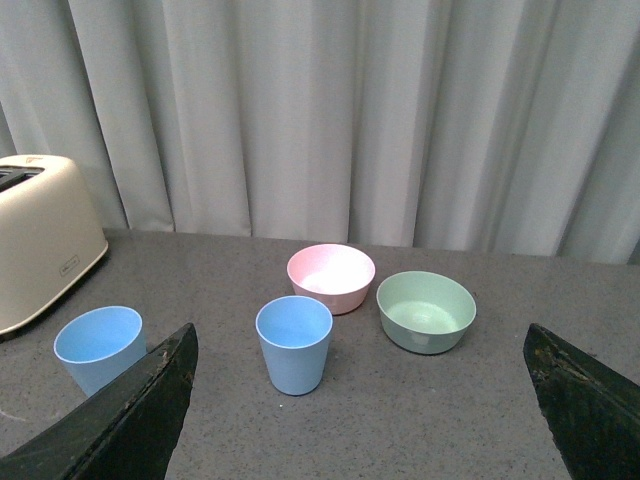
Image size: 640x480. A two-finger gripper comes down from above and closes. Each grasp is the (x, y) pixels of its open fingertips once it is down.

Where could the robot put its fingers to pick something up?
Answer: [[251, 342], [338, 338]]

